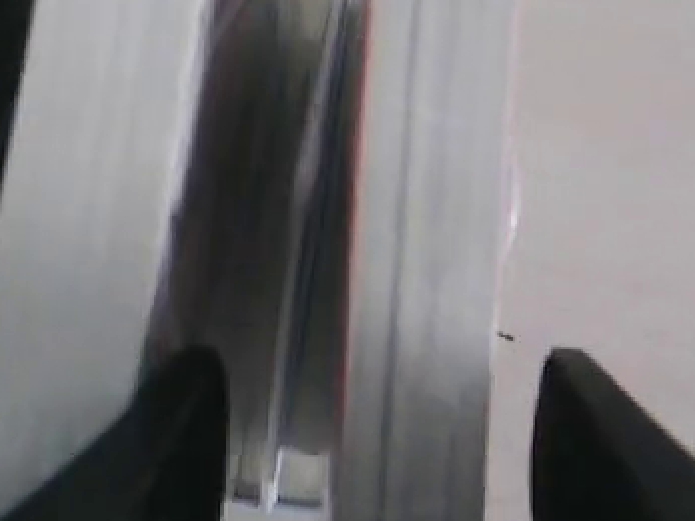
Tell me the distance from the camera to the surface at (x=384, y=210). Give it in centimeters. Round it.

11 centimeters

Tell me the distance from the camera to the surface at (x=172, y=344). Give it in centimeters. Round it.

12 centimeters

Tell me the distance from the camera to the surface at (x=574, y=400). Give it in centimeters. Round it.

10 centimeters

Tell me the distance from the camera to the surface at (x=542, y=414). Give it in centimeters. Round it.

12 centimeters

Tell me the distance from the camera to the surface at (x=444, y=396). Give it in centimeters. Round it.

11 centimeters

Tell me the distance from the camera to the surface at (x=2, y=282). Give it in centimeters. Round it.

10 centimeters

